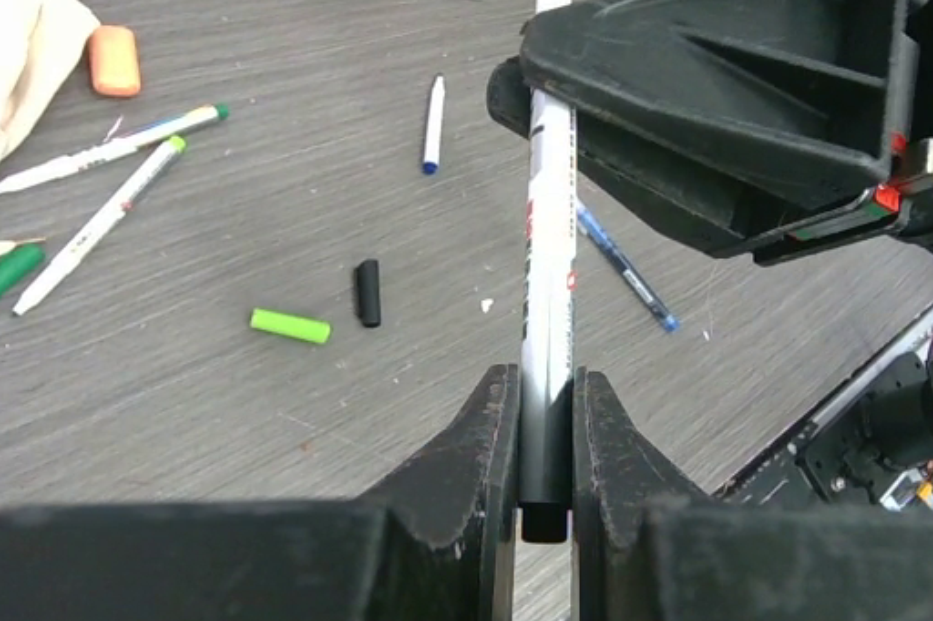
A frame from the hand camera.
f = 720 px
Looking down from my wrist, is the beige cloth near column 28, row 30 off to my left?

Yes.

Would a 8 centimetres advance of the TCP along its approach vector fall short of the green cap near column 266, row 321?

Yes.

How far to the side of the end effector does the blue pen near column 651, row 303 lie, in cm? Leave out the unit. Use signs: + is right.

7.8

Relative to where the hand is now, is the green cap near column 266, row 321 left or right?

left

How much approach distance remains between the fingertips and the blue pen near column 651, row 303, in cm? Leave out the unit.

25.8

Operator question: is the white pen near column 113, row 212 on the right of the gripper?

No.

